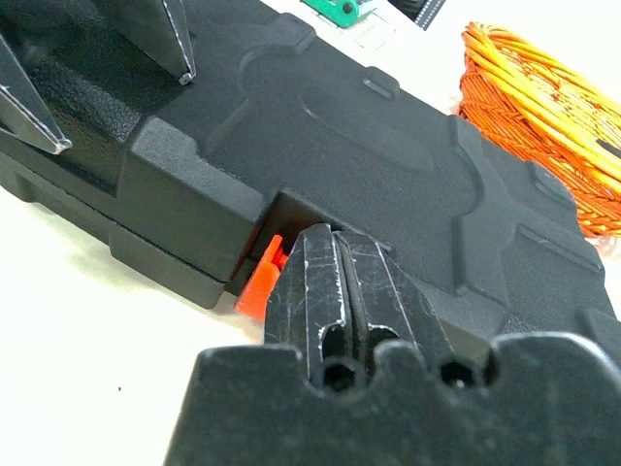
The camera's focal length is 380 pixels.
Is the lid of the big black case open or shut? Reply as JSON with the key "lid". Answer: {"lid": "shut"}
Estimate how far from the lens pixel column 298, row 85 is. Answer in centimetres. No need to be exact. Answer: 15
In this image, which is closer: the orange latch at column 259, row 284 or pixel column 210, row 42? Answer: orange latch at column 259, row 284
Tell me whether pixel column 213, row 169 is closer to the camera than pixel column 383, row 314. Write 1 for yes and 0 for no. Answer: 0
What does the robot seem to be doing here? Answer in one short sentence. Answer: It seems to be reaching for the latch on a hard plastic case.
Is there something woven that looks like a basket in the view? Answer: Yes, there is.
Which is closest to the camera between pixel column 477, row 284 and pixel column 592, row 259? Answer: pixel column 477, row 284
